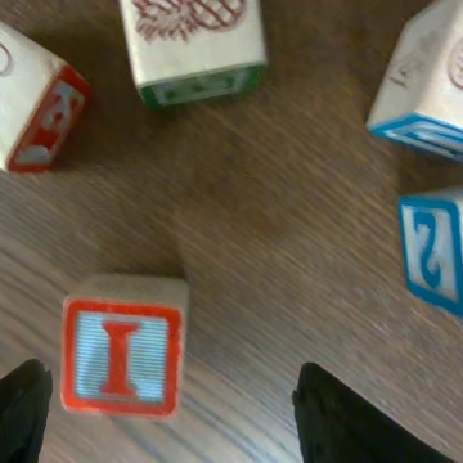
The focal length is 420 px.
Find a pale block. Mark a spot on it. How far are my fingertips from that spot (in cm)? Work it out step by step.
Where the fingertips would meet: pixel (169, 383), depth ≈ 9.5 cm
Pale block: pixel (194, 37), depth ≈ 9.6 cm
Forward = object depth - fingertip depth = 9.6 - 9.5 = 0.1 cm
Right of the fingertips ≈ 0.6 cm
Down from the fingertips ≈ -7.9 cm
Distance = √(forward² + right² + down²) = √(0.1² + 0.6² + (-7.9)²) = 7.9 cm
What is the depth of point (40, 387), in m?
0.090
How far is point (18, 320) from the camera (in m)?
0.136
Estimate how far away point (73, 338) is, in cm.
10.4
